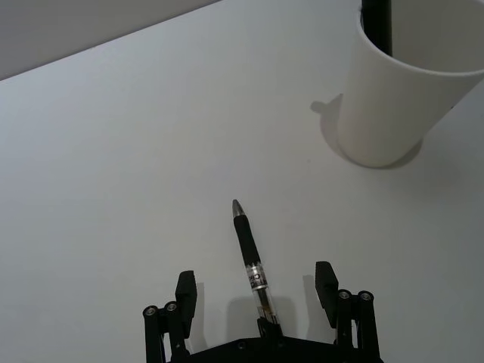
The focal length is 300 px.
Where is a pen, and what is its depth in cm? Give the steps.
Location: (376, 23)
Endpoints: (363, 28), (391, 27)
Size in pixels = √((391 - 363)² + (28 - 27)²) = 28 px
Real size ≈ 1.9 cm
Depth = focal length × real size / size in pixels = 300 × 1.9 / 28 = 20.4 cm
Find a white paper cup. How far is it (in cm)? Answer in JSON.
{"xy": [395, 97], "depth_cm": 18.9}
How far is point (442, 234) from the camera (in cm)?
24.9
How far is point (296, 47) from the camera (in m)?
0.358
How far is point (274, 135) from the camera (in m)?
0.286
